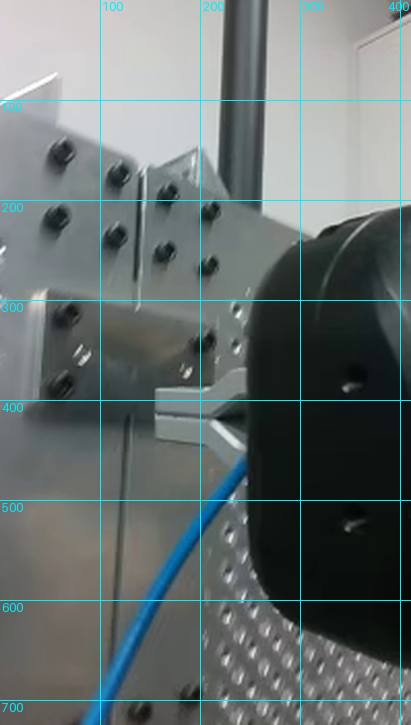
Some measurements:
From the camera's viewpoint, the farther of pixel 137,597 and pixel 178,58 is pixel 178,58.
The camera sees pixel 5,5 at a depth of 107.8 cm.
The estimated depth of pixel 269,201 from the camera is 144.9 cm.
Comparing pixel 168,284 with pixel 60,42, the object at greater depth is pixel 60,42.
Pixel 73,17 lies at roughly 117.1 cm from the camera.
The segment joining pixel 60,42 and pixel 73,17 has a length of 6.4 cm.
